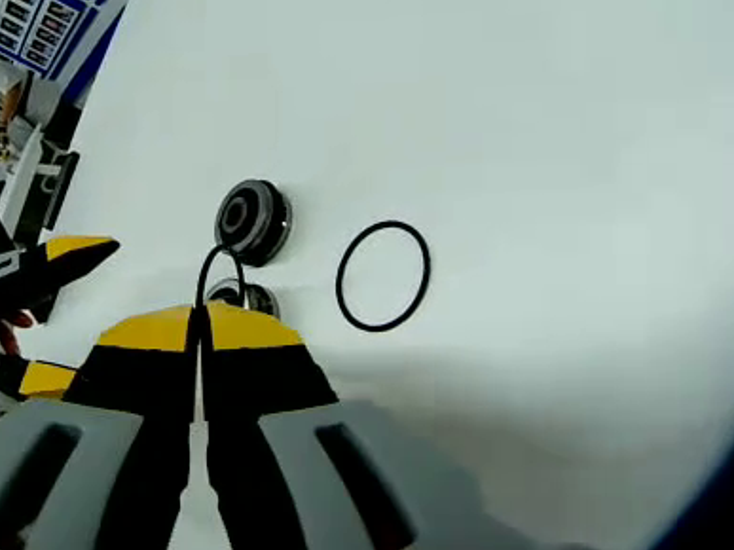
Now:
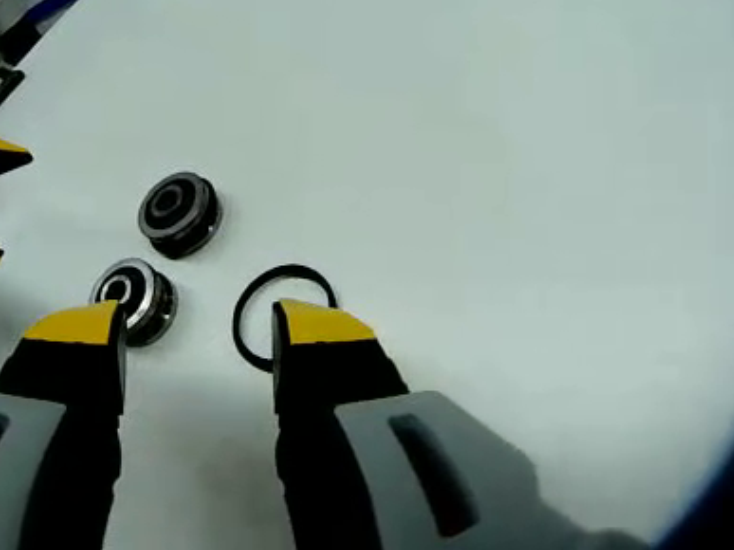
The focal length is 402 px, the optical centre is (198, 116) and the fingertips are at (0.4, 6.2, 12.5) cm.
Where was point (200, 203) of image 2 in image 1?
[265, 204]
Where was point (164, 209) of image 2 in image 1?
[234, 223]
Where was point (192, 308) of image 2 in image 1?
[293, 304]
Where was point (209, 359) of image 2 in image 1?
[323, 345]
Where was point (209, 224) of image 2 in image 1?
[281, 220]
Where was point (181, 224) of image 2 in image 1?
[254, 231]
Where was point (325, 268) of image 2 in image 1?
[410, 216]
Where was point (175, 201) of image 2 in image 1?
[242, 212]
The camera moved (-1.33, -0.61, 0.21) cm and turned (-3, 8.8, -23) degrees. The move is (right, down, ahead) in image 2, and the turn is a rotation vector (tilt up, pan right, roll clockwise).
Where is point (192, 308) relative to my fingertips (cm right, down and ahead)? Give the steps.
Same point in image 1: (293, 304)
Lens distortion: too large to triangulate
Estimated depth ~ 17.0 cm
Right of the camera ~ -0.3 cm
Down from the camera ~ 8.8 cm
From the fingertips = (right, down, depth) - fingertips = (-0.3, 8.8, 17.0) - (0.4, 6.2, 12.5) = (-0.7, 2.6, 4.5) cm
Between the fingers? no
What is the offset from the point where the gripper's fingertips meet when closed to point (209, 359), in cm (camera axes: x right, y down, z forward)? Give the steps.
Same point in image 1: (323, 345)
Lens distortion: too large to triangulate
Estimated depth ~ 14.6 cm
Right of the camera ~ 0.5 cm
Down from the camera ~ 10.1 cm
From the fingertips = (right, down, depth) - fingertips = (0.5, 10.1, 14.6) - (0.4, 6.2, 12.5) = (0.1, 3.9, 2.1) cm
Between the fingers? no
